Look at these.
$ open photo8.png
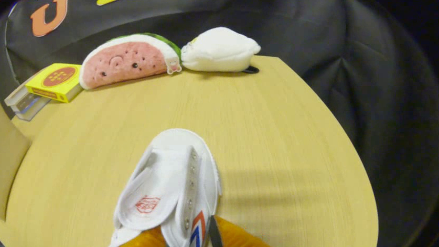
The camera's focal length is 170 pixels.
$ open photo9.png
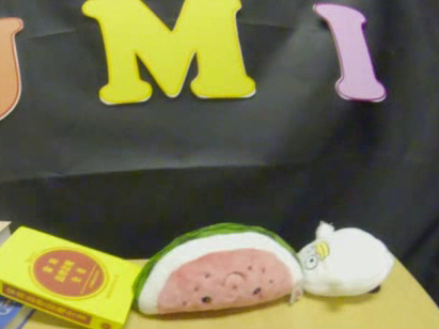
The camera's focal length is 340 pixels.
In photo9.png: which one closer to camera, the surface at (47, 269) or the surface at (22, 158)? the surface at (47, 269)
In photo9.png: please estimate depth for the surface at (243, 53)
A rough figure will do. around 782 millimetres
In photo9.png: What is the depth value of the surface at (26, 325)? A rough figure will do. around 455 millimetres
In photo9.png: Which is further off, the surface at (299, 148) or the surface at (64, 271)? the surface at (299, 148)
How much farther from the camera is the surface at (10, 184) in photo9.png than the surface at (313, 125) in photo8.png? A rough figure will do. 425 millimetres
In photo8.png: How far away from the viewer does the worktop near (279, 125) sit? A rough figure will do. around 276 millimetres
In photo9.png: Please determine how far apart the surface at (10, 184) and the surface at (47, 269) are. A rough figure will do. around 332 millimetres
